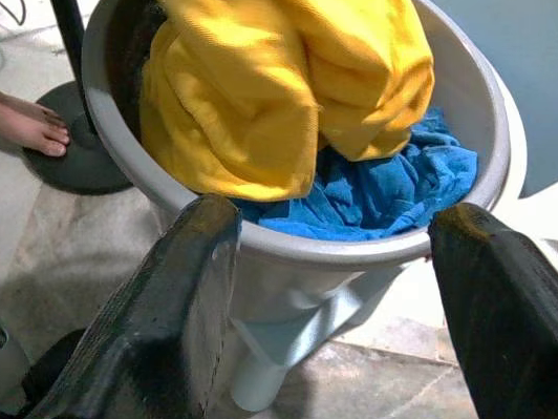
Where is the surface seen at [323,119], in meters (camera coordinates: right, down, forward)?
(0.031, -0.063, 0.297)

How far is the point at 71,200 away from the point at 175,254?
35.34 inches

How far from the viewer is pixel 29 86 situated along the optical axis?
3.303 feet

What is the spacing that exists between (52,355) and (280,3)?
2.306 ft

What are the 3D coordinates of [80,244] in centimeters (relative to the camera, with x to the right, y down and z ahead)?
(-38.0, 6.7, 83.5)

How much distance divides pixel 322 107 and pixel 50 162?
77.9cm

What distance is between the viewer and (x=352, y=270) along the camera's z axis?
0.789 feet

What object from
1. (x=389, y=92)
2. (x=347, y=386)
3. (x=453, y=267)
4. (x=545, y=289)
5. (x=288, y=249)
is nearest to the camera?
(x=545, y=289)

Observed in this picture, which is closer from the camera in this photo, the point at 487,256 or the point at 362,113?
the point at 487,256

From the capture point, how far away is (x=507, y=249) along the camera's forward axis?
0.07 m

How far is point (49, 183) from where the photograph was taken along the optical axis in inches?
34.77

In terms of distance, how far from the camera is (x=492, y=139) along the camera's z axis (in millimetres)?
327

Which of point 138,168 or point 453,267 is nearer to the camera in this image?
point 453,267

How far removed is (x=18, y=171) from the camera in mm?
887

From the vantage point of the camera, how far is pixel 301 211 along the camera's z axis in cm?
31.8

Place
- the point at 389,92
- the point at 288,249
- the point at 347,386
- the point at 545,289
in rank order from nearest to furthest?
the point at 545,289
the point at 288,249
the point at 389,92
the point at 347,386

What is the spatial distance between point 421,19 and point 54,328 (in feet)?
2.44

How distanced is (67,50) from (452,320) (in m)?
0.85

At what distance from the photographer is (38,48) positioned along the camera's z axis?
106.0 centimetres

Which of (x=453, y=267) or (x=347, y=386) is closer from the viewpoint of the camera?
(x=453, y=267)

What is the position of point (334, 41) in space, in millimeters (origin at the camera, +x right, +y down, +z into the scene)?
(32, -97, 247)

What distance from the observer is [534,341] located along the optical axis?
0.196 ft

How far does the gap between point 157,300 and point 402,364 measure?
2.814 feet
